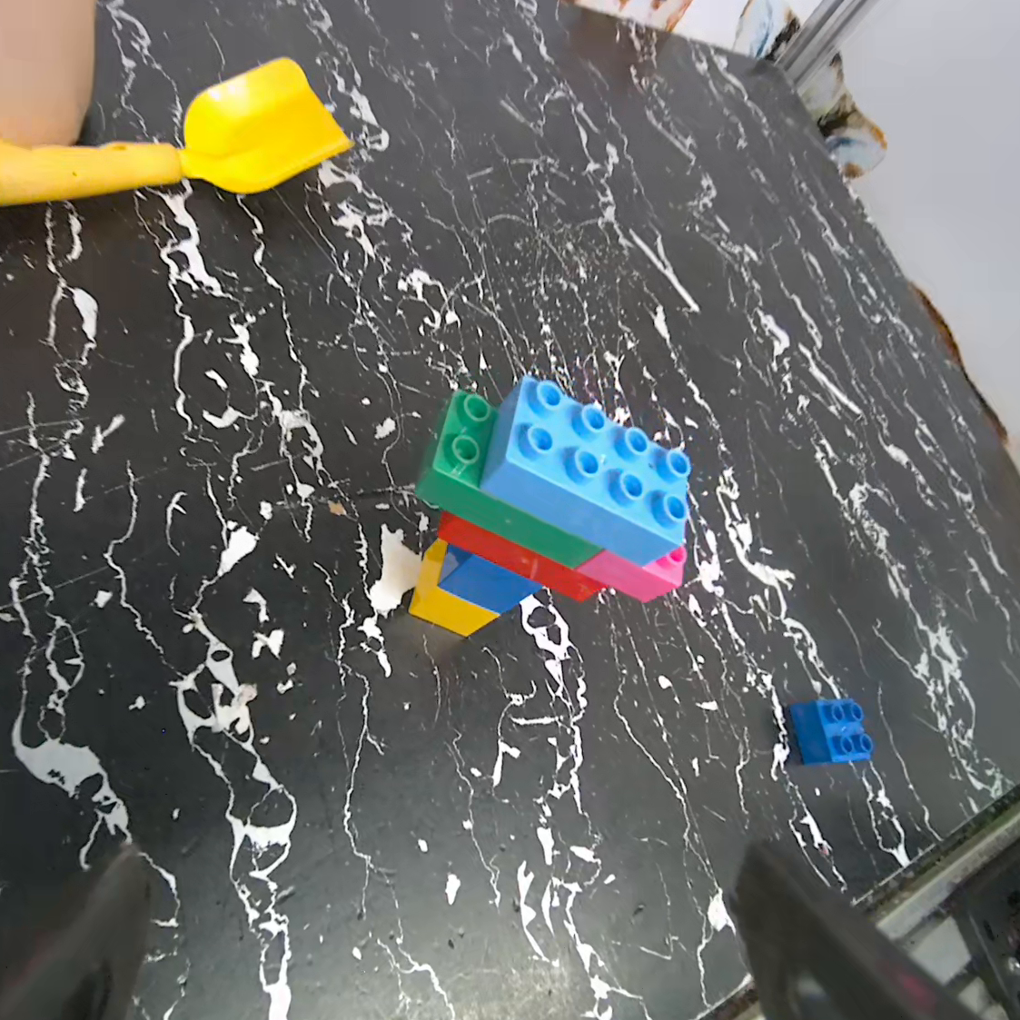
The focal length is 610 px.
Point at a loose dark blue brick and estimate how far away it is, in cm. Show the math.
Location: (826, 730)
Edges: (789, 734), (865, 729)
Size in pixels = √((865 − 789)² + (734 − 729)²) = 76 px
Physical size ≈ 4.2 cm
Depth = focal length × physical size ÷ size in pixels = 610 × 4.2 ÷ 76 = 33.7 cm
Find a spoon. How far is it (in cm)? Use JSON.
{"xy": [254, 132], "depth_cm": 35.0}
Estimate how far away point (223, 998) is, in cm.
21.3
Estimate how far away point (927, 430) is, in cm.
54.2
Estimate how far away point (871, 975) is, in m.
0.068
